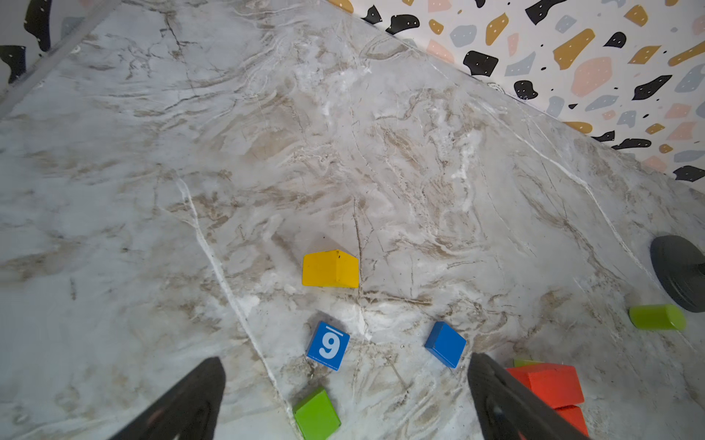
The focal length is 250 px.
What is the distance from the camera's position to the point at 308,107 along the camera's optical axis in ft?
1.027

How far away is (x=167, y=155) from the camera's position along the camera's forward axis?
9.83 inches

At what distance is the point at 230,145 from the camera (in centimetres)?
27.0

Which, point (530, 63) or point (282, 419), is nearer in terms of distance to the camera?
point (282, 419)

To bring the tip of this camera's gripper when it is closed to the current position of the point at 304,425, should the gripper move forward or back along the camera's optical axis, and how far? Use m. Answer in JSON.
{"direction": "forward", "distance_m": 0.103}

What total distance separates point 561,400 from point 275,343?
0.267 metres

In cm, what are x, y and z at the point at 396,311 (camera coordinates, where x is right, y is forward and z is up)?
(5.1, 26.1, -7.9)

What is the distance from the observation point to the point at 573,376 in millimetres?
240

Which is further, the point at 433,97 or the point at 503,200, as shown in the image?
the point at 433,97

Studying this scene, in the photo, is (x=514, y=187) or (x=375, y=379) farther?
(x=514, y=187)

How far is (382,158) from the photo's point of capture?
0.318 metres

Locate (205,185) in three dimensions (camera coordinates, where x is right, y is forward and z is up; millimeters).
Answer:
(-144, 250, 43)

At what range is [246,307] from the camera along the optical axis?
226 millimetres

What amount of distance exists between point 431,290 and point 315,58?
32.4 cm

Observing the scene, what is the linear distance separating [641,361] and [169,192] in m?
0.599

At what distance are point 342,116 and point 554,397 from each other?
35.8 cm

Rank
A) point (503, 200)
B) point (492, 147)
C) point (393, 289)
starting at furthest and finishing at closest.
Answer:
point (492, 147), point (503, 200), point (393, 289)

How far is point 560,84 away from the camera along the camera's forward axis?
0.433 m

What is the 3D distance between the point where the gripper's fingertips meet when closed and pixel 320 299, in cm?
15.3

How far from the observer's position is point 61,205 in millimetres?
214

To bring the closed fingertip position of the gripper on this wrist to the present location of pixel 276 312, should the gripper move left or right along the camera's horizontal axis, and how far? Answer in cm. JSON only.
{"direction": "left", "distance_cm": 6.6}

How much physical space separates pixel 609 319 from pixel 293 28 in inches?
22.54

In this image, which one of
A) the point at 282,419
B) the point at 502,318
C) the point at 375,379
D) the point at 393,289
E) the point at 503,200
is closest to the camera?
the point at 282,419

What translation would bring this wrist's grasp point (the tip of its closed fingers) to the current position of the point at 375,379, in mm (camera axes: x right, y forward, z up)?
(26, 141, -80)

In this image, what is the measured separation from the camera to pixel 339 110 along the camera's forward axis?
1.063ft

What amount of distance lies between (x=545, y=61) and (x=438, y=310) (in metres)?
0.437

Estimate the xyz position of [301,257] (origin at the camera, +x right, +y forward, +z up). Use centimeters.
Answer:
(-4.8, 25.2, -2.5)
